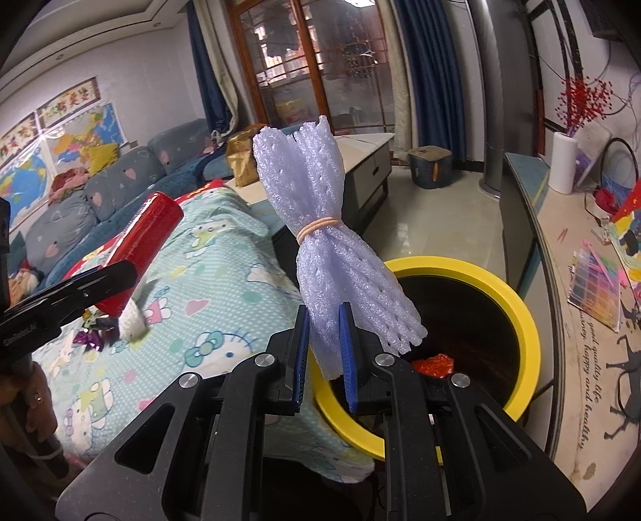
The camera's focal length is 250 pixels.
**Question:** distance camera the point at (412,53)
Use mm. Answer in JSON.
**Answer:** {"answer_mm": 1234}

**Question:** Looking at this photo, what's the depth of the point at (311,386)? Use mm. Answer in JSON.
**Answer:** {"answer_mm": 209}

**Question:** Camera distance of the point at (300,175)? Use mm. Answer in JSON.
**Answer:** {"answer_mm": 128}

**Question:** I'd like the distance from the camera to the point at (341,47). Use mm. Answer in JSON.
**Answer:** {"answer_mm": 1723}

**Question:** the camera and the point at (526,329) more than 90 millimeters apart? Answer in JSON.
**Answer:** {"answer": true}

